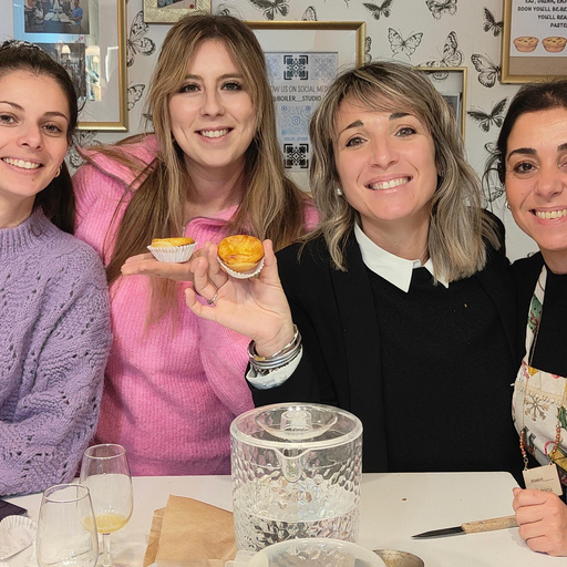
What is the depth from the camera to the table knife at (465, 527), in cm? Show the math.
Edge pixels: (412, 537), (517, 520)
Actual size across the line of sight ≈ 19.3 cm
Apparent size = sqrt((517 - 412)^2 + (537 - 520)^2) = 106 px
Focal length ≈ 730 px
Distance = focal length * actual size / apparent size = 730 * 19.3 / 106 = 132.9 cm
